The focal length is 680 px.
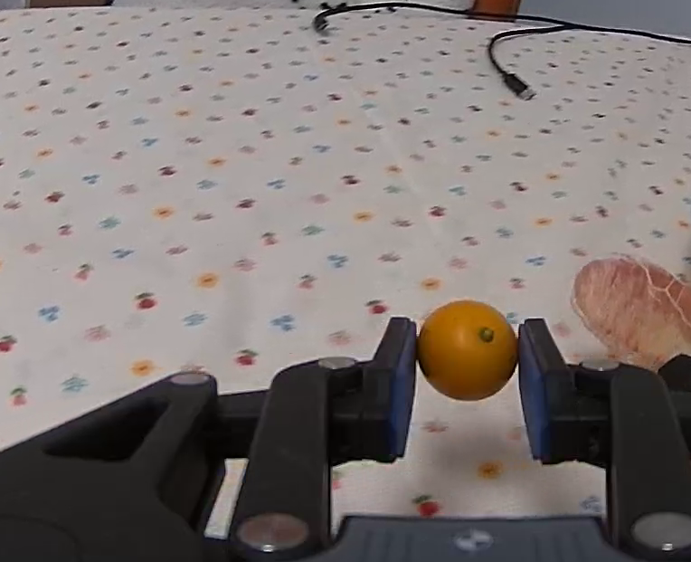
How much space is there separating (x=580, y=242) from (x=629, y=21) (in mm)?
1299

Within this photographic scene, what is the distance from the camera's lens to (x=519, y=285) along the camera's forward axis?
28.0 cm

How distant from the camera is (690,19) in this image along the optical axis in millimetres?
1161

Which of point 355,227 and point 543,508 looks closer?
point 543,508

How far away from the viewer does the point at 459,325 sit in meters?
0.153

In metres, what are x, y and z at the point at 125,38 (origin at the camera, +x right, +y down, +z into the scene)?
(-0.155, -0.156, 0.420)

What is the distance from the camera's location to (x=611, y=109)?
42.9 centimetres

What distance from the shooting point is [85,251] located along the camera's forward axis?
263mm

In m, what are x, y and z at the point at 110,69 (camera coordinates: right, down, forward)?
(-0.149, -0.123, 0.383)

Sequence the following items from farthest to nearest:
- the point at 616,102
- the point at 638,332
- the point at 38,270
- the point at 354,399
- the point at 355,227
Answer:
the point at 616,102
the point at 355,227
the point at 38,270
the point at 638,332
the point at 354,399

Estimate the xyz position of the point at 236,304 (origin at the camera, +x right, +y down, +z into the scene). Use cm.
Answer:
(-4.1, 0.9, 25.3)

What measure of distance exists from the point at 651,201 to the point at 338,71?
21.1 cm

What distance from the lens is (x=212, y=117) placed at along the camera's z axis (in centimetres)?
35.5

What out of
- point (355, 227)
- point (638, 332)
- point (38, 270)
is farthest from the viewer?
point (355, 227)

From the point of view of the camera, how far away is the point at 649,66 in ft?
1.660

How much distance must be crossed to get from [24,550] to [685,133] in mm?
473

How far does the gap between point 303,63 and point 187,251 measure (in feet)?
0.665

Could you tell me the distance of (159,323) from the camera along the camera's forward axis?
240 millimetres

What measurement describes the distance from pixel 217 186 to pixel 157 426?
23.1 cm

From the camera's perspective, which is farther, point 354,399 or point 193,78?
point 193,78

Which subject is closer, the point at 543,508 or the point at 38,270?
the point at 543,508

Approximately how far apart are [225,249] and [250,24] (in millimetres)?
254

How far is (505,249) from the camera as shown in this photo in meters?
0.298
